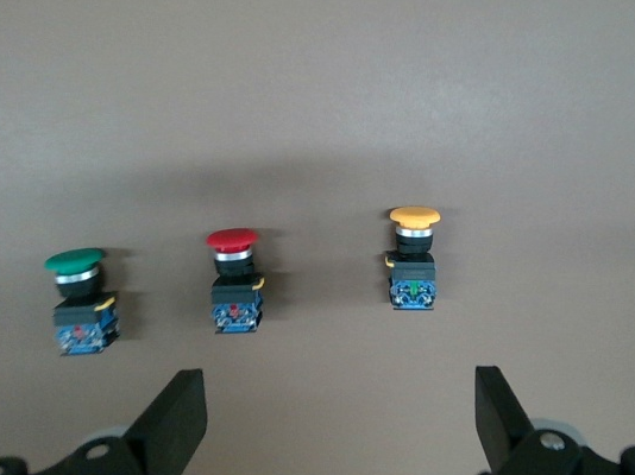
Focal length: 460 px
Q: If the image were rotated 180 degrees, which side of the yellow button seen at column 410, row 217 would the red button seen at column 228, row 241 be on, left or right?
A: right
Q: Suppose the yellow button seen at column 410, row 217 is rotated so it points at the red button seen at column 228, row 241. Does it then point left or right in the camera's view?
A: left
